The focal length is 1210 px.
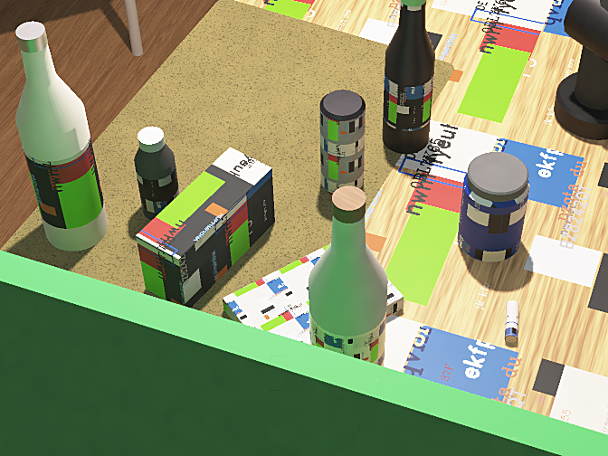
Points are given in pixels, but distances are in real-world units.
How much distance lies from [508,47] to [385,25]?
0.17 meters

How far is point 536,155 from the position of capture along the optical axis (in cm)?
152.5

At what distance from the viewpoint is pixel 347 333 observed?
114.9 cm

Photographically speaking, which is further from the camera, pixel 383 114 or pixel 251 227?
pixel 383 114

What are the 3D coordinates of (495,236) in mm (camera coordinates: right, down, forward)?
(216, 10, 1367)

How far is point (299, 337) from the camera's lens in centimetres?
131.2

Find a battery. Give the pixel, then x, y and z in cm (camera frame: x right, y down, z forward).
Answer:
(511, 321), at (22.8, 10.3, 133.0)

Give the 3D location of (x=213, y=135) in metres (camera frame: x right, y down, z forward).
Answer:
(-0.118, -0.120, 1.562)

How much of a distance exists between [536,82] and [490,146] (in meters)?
0.14

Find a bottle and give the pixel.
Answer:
(58,149)

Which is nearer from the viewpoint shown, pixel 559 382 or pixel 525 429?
pixel 525 429

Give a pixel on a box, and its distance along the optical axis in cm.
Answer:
[206,228], 132.5 cm

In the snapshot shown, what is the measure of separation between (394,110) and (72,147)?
405 mm

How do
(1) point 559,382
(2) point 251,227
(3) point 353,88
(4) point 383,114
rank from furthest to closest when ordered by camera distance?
(3) point 353,88
(4) point 383,114
(2) point 251,227
(1) point 559,382

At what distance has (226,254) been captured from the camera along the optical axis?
4.547ft

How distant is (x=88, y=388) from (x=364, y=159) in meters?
0.78

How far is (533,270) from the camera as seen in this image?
55.04 inches

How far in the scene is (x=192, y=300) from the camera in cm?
136.4

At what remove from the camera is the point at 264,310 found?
52.65 inches

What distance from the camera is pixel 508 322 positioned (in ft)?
4.37
